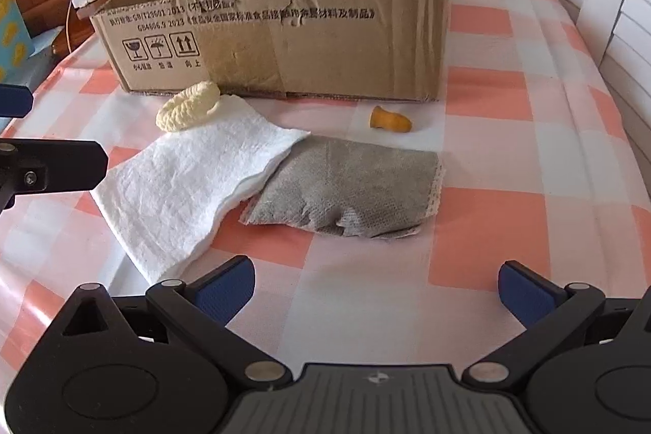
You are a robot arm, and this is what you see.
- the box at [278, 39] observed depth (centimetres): 20.2
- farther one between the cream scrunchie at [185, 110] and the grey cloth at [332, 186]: cream scrunchie
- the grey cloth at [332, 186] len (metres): 0.080
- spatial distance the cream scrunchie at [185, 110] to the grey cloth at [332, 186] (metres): 0.109
